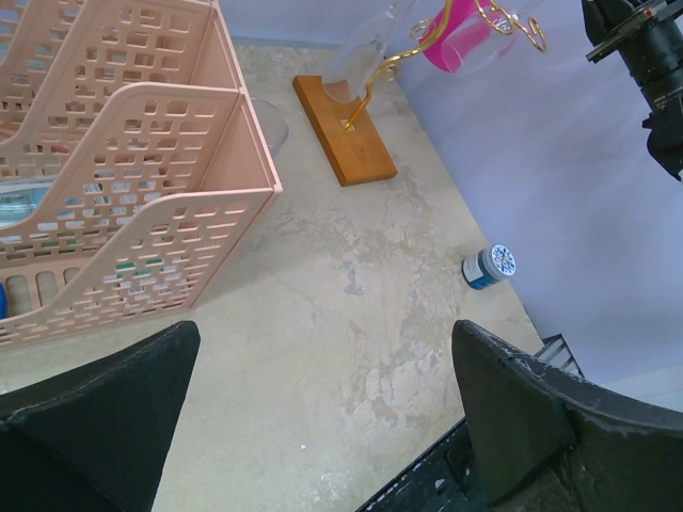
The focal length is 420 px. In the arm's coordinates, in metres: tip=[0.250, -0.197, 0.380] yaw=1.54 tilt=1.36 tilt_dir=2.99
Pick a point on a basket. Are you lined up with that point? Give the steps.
Basket: at (169, 176)
Spot straight below the gripper: (165, 431)
Offset right in the picture ≈ -0.058 m
Offset up in the picture ≈ 0.186 m
Picture right, in the arm's axes = (cos(yaw), sin(yaw)) = (cos(1.54), sin(1.54)) = (0.031, 1.000)
Picture up, in the arm's axes = (-sin(yaw), cos(yaw)) = (-1.000, 0.031)
Move = offset right × picture right + offset up × picture up = -0.058 × (0.031, 1.000) + 0.186 × (-1.000, 0.031) = (-0.188, -0.052) m
New position = tip + move = (0.250, -0.197) + (-0.188, -0.052) = (0.062, -0.249) m
Length of the move = √((-0.188)² + (-0.052)²) = 0.195 m
Lined up (within 0.02 m)? 0.195 ≥ 0.02, so no
